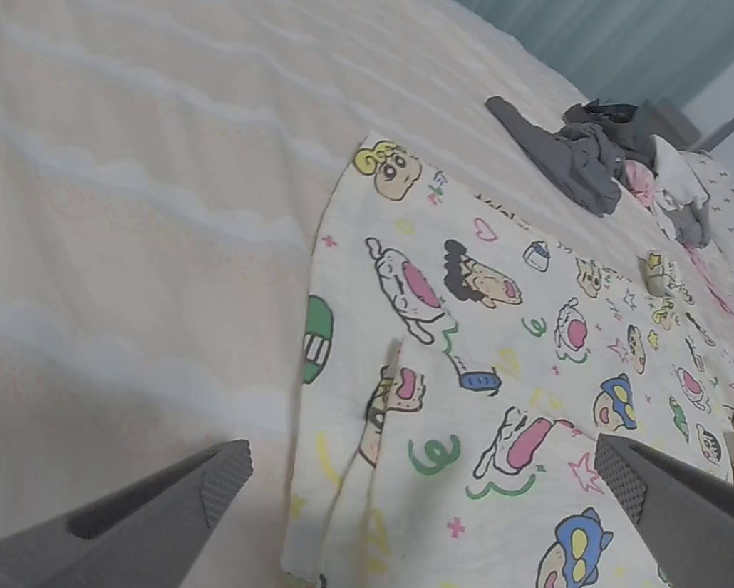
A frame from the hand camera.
Estimate depth: the spot at pixel [482, 181]. (in centimetres) Answer in a sentence.
The camera is 30.0 cm from the spot at pixel [482, 181].

Give me the range from the camera to the spot at pixel [665, 77]. (in centimetres) Tell me briefly.
Depth: 126.3 cm.

Along the viewing direction, how far away is the spot at pixel [435, 315], in centimetres? Tell me briefly.
18.7 cm from the camera.

What's the camera depth reading for the spot at pixel [442, 173], in centimetres? Tell me briefly.
24.9 cm, roughly.

Tell me if the spot at pixel [699, 362] is beyond 60 cm from the camera. (Y/N)
N

Report the depth value at the spot at pixel [429, 117]. (in centimetres) Tell me briefly.
Close to 31.6 cm.

